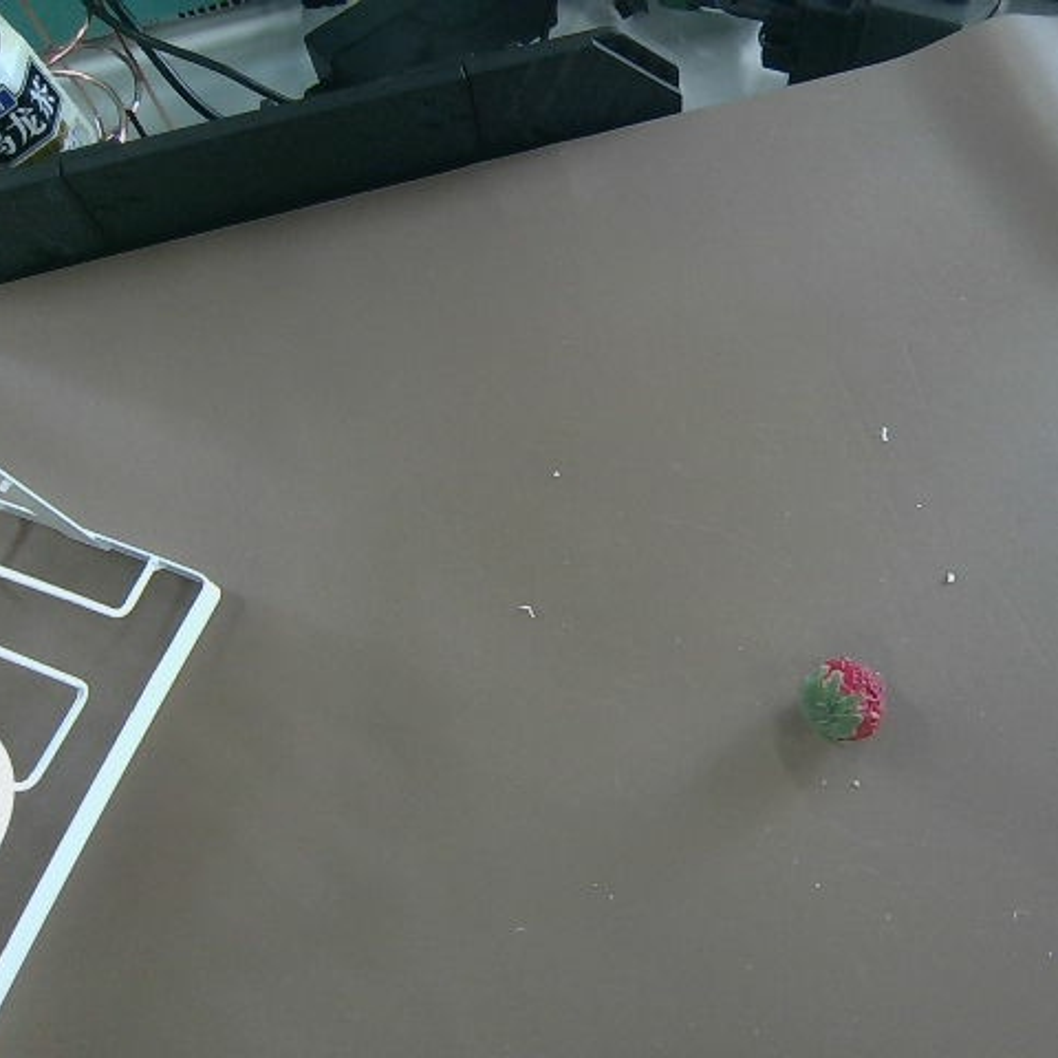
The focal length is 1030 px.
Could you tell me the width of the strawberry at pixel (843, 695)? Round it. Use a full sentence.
The true width of the strawberry at pixel (843, 695) is 3 cm.
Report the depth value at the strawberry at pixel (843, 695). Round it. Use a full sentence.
Along the camera's viewing axis, the strawberry at pixel (843, 695) is 38 cm out.
